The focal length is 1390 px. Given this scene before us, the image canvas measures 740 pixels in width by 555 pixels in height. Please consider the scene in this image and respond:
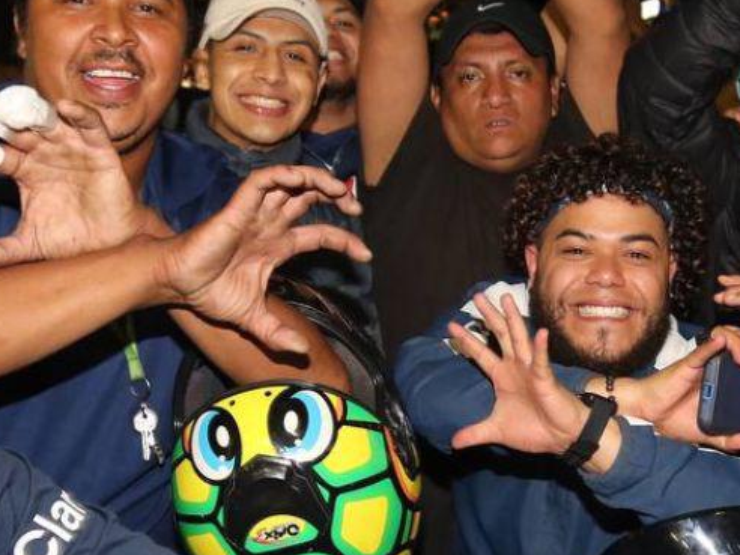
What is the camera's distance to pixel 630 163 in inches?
152

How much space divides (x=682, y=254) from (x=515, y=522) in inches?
38.5

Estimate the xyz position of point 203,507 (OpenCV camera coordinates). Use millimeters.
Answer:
(-397, 554, 3351)

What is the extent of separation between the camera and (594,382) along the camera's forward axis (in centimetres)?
340

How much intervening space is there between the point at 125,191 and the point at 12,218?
50 cm

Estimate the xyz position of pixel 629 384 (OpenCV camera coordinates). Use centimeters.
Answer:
(64, 26, 339)

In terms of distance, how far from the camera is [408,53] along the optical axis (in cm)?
474

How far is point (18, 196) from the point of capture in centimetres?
345

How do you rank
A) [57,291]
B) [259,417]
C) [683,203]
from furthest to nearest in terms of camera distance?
1. [683,203]
2. [259,417]
3. [57,291]

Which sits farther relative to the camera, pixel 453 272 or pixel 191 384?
pixel 453 272

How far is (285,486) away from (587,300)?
0.99 m

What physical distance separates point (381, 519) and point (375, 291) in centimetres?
146

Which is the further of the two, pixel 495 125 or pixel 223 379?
pixel 495 125

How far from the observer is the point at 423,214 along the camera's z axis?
4692mm

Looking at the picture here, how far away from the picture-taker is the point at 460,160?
481 cm

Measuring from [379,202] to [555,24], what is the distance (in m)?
1.57

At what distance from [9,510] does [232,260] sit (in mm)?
697

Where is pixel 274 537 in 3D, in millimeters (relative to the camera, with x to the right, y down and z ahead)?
(-226, 619, 3299)

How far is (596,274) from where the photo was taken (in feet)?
12.2

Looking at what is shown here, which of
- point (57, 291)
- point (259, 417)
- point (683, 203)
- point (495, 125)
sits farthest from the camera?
point (495, 125)

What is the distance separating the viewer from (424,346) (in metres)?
3.71

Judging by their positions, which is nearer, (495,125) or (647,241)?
(647,241)

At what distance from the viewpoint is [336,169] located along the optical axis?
514cm
